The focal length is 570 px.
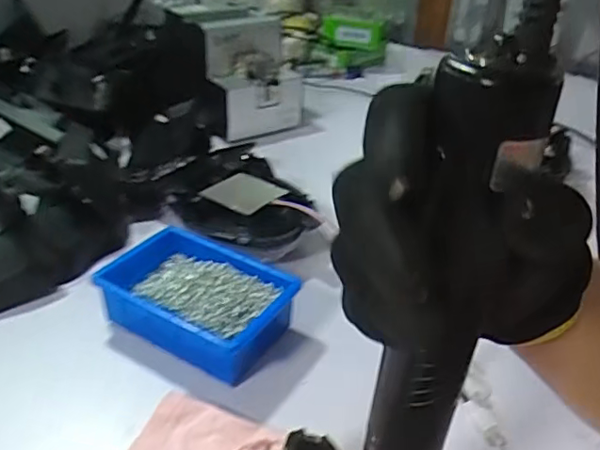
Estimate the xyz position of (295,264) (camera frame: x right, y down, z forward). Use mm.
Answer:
(-5, 38, 558)

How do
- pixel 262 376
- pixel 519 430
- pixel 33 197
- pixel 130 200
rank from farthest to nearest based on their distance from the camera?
pixel 130 200 → pixel 33 197 → pixel 262 376 → pixel 519 430

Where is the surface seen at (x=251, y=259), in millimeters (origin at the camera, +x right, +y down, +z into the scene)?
(-42, 30, 496)

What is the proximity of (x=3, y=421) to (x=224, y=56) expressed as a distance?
0.54m

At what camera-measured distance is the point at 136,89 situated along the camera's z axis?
34.16 inches

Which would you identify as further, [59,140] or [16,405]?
[59,140]

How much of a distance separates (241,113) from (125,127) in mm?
167

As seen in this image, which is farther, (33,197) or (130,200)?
(130,200)

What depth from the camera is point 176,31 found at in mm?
807

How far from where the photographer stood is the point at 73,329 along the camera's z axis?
0.48 metres

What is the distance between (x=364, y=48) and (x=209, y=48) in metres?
0.38

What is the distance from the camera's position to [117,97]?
0.81 meters

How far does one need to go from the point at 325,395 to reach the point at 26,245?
0.945 feet

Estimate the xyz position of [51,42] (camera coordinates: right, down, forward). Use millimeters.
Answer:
(-377, -276, 883)

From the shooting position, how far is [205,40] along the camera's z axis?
77.1 centimetres

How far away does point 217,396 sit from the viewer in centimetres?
43.4

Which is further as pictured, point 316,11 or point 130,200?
point 316,11

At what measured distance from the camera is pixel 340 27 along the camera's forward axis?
3.409 ft

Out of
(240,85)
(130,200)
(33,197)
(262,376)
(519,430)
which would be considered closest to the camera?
(519,430)

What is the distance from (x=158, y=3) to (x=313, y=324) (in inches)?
33.41

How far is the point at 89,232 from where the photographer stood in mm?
565

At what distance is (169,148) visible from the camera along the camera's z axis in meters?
0.84

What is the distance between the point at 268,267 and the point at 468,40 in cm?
91.0
